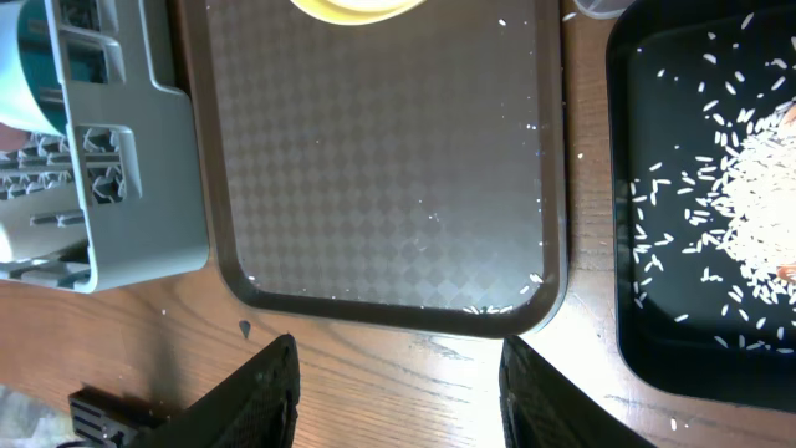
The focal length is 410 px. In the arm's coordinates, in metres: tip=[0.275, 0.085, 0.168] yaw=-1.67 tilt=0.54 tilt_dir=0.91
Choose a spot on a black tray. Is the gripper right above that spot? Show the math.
Black tray: pixel (675, 356)
Spot straight below the gripper: (525, 241)
Error right in the picture ~ 0.083 m
Error up in the picture ~ -0.055 m
Picture right, in the arm's axes = (cos(yaw), sin(yaw)) = (cos(-1.67), sin(-1.67)) = (-0.099, -0.995)
Picture up, in the arm's axes = (-sin(yaw), cos(yaw)) = (0.995, -0.099)
Move = error right * picture right + error up * picture up = 0.083 * (-0.099, -0.995) + (-0.055) * (0.995, -0.099) = (-0.063, -0.077) m
Goal = tip + move = (0.275, 0.085) + (-0.063, -0.077) = (0.212, 0.008) m
Length of the move = sqrt((-0.063)**2 + (-0.077)**2) = 0.099 m
Lined up (within 0.02 m)? 0.099 >= 0.02, so no
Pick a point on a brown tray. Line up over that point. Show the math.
Brown tray: pixel (379, 126)
Spot straight below the gripper: (525, 241)
Error right in the picture ~ -0.102 m
Error up in the picture ~ 0.073 m
Picture right, in the arm's axes = (cos(yaw), sin(yaw)) = (cos(-1.67), sin(-1.67)) = (-0.099, -0.995)
Picture up, in the arm's axes = (-sin(yaw), cos(yaw)) = (0.995, -0.099)
Move = error right * picture right + error up * picture up = -0.102 * (-0.099, -0.995) + 0.073 * (0.995, -0.099) = (0.083, 0.094) m
Goal = tip + move = (0.275, 0.085) + (0.083, 0.094) = (0.358, 0.179) m
Length of the move = sqrt(0.083**2 + 0.094**2) = 0.125 m
Already lined up (within 0.02 m)? 0.125 >= 0.02, so no
